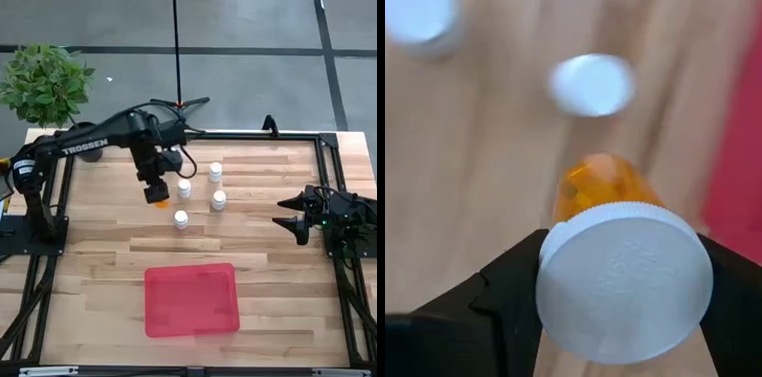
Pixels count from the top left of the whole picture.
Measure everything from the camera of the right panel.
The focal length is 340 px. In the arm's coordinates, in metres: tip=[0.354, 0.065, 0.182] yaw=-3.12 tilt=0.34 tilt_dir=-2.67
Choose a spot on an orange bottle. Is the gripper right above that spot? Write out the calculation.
Orange bottle: at (606, 187)
Spot straight below the gripper: (624, 250)
Error right in the picture ≈ -0.005 m
Error up in the picture ≈ 0.020 m
Picture right, in the arm's axes = (cos(yaw), sin(yaw)) = (cos(-3.12), sin(-3.12)) = (-1.000, -0.022)
Picture up, in the arm's axes = (-sin(yaw), cos(yaw)) = (0.022, -1.000)
Move = error right × picture right + error up × picture up = -0.005 × (-1.000, -0.022) + 0.020 × (0.022, -1.000) = (0.005, -0.020) m
Goal = tip + move = (0.354, 0.065) + (0.005, -0.020) = (0.359, 0.045) m
Distance to move = √(0.005² + (-0.020)²) = 0.021 m
Lined up (within 0.02 m)? 0.021 ≥ 0.02, so no
